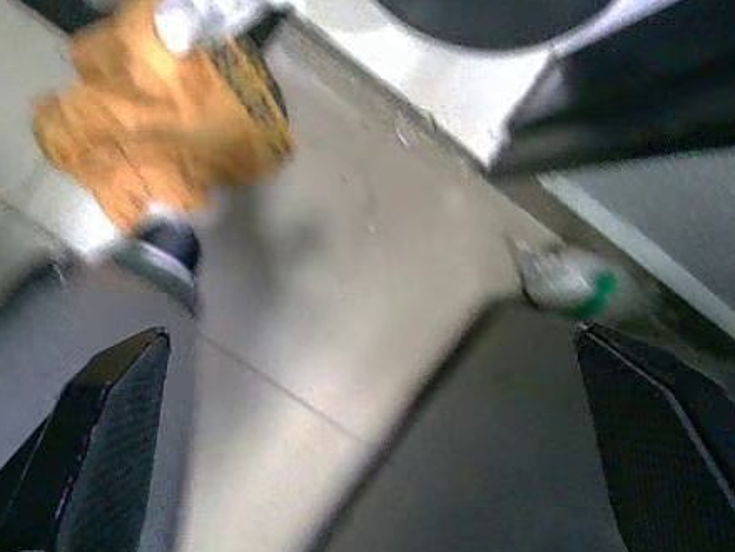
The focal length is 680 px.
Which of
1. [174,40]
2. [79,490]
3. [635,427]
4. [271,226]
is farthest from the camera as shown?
[271,226]

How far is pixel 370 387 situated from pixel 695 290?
31.3 centimetres

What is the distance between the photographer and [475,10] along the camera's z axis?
2.004ft

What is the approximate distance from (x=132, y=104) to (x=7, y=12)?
0.488 feet

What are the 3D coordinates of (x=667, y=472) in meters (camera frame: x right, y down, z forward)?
(0.036, 0.024, 0.087)

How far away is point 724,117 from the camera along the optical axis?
0.404m

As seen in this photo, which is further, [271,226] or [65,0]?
[271,226]

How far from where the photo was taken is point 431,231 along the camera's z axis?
685 mm

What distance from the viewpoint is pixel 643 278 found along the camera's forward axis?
65.8 cm

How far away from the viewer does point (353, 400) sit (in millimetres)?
680

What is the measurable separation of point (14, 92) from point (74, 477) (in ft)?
1.978

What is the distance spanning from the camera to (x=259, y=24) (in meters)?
0.579

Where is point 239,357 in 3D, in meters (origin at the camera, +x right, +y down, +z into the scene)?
(-0.125, 0.079, 0.647)

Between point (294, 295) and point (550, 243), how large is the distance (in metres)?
0.263

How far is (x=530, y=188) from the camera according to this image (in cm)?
65.2

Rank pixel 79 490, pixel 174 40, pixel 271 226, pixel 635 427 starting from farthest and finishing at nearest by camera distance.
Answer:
pixel 271 226, pixel 174 40, pixel 635 427, pixel 79 490

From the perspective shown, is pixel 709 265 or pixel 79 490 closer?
pixel 79 490

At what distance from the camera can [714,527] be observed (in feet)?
0.253

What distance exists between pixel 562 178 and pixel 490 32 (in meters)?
0.149

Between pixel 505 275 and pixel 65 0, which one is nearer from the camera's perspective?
pixel 65 0

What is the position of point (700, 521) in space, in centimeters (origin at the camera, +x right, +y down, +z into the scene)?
(3.7, 2.7, 8.0)

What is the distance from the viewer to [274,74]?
0.621m

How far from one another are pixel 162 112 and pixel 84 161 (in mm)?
88
